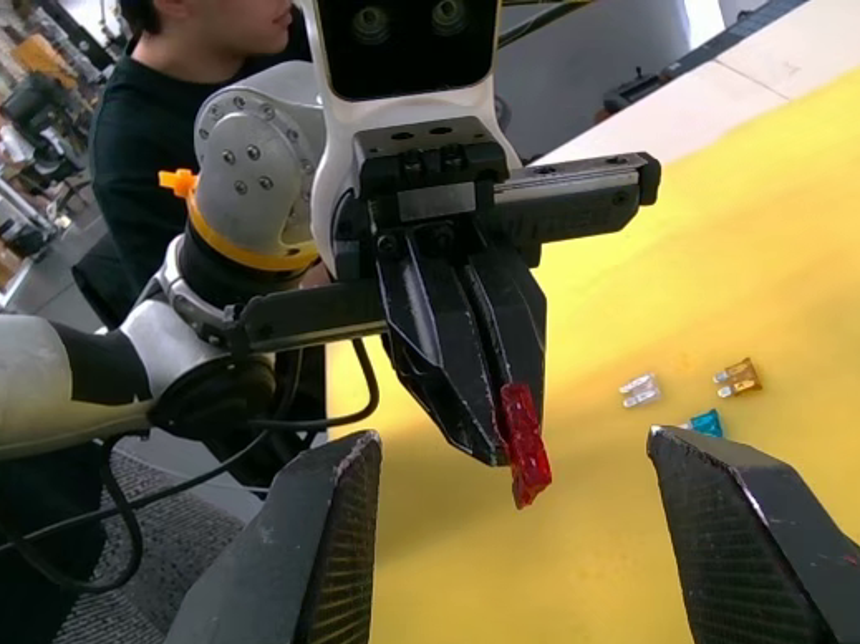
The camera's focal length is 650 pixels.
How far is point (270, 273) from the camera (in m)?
0.293
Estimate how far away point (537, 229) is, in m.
0.179
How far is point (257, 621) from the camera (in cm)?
6.0
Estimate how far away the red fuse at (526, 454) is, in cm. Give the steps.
Real size: about 2.2 cm
Opposite edges: (510, 383), (536, 497)
Apparent size = sqrt((536 - 510)^2 + (497 - 383)^2) = 117 px
Distance from the camera = focal length * real size / apparent size = 650 * 2.2 / 117 = 12.2 cm
